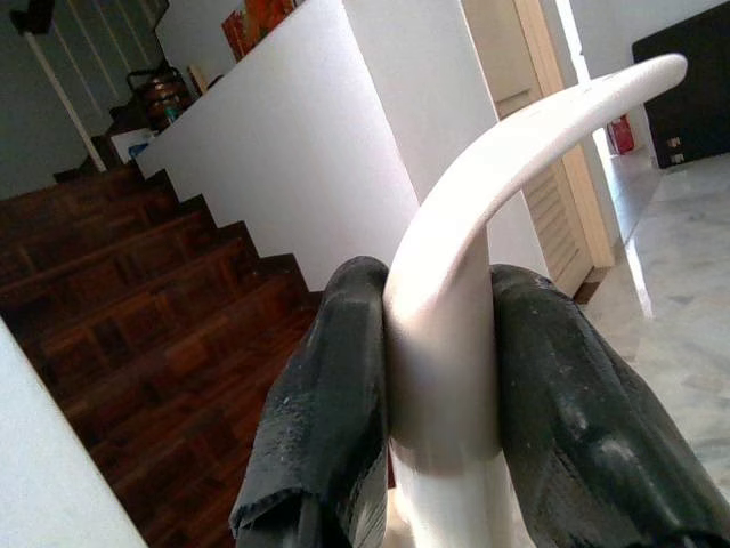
(1) Quick one: the point at (30, 421) or the curved white grip at (478, 250), which is farther out from the camera? Format: JSON
Solution: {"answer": "point at (30, 421)"}
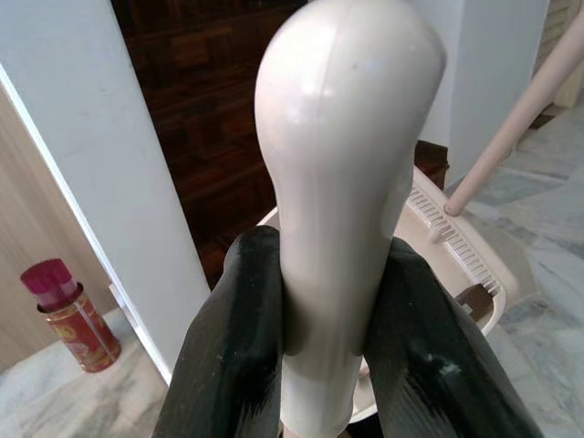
(2) Quick one: the point at (115, 97) or the point at (135, 352), which is farther out from the camera? Format: JSON
Solution: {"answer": "point at (135, 352)"}
